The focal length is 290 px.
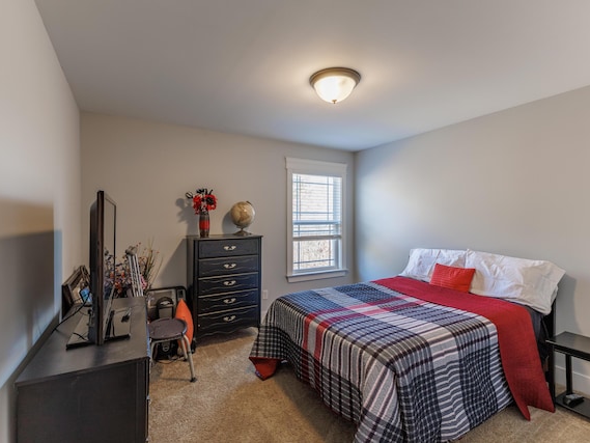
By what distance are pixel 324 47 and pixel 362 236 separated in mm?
3141

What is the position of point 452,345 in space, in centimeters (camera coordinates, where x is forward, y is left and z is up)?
(181, -97, -76)

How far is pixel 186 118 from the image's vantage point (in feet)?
10.2

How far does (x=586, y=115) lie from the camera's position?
239 centimetres

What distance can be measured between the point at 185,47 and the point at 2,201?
133 cm

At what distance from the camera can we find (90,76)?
7.18ft

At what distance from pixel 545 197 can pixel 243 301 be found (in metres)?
3.08

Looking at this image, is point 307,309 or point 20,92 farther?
point 307,309

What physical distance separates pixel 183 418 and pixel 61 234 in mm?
1485

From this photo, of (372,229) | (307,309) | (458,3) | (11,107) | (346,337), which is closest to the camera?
(11,107)

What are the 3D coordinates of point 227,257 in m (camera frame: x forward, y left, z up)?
(3.19, 0.73, -0.39)

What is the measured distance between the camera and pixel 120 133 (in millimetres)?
3067

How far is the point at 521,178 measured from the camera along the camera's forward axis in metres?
2.80

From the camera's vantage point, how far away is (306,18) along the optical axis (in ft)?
5.15

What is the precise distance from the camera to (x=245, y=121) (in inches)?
126

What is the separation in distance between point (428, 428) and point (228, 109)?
288cm

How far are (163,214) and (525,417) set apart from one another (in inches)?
141

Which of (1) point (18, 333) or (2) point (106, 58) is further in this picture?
(2) point (106, 58)

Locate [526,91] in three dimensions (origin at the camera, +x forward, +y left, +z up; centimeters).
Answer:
(248, -194, 109)

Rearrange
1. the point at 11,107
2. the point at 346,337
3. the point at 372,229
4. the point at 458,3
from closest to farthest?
1. the point at 11,107
2. the point at 458,3
3. the point at 346,337
4. the point at 372,229

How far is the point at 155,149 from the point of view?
323 centimetres

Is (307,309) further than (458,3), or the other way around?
(307,309)

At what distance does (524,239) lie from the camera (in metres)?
2.79
